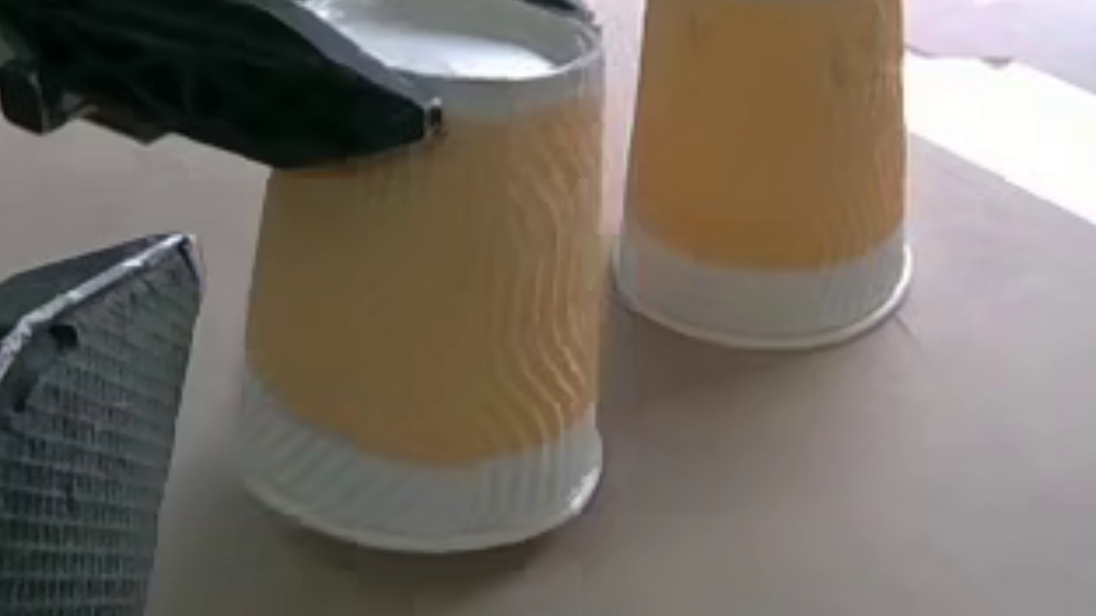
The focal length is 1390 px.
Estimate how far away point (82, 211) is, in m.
0.359
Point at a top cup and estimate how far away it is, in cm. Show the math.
Pixel: (765, 236)
Opposite edges: (639, 120), (901, 120)
Apparent size = 901 - 639 = 262 px
Real size ≈ 5.6 cm
Depth = focal length * real size / apparent size = 1390 * 5.6 / 262 = 29.7 cm
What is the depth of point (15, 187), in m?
0.372
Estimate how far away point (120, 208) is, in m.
0.361
